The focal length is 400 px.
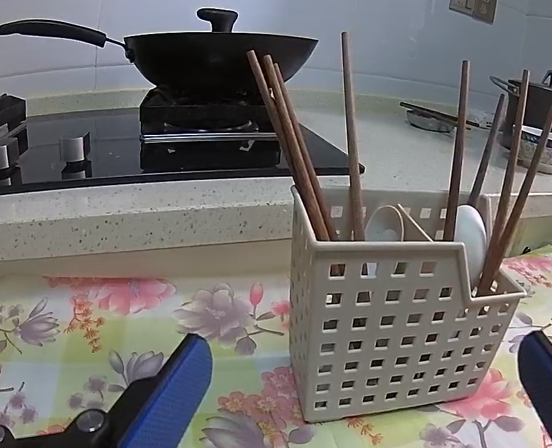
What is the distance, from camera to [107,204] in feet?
1.140

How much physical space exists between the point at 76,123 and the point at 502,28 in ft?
3.839

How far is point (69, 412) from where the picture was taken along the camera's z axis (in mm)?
246

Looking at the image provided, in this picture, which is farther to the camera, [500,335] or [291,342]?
[291,342]

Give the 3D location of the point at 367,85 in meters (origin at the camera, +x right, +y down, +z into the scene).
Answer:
(0.226, -0.365, 0.975)

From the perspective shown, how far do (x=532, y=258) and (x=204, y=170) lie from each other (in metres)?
0.467

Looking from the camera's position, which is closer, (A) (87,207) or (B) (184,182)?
(A) (87,207)

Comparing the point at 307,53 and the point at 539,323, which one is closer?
the point at 539,323

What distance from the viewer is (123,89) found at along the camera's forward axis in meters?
0.827

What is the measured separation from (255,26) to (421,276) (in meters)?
0.812

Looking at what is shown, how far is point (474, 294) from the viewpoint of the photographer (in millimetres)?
253

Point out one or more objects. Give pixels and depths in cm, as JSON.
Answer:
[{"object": "pale spoon", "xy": [385, 223], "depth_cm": 26.8}, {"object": "basket", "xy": [393, 331], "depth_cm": 22.1}, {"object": "flowered cloth", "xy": [110, 334], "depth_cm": 33.1}]

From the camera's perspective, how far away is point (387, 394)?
252mm

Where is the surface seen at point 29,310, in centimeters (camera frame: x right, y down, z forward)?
(-25.9, 8.4, 34.6)

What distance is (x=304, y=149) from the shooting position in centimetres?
24.0

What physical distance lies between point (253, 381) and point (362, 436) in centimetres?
9.4

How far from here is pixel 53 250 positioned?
12.93 inches

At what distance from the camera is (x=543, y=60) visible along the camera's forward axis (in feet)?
3.069
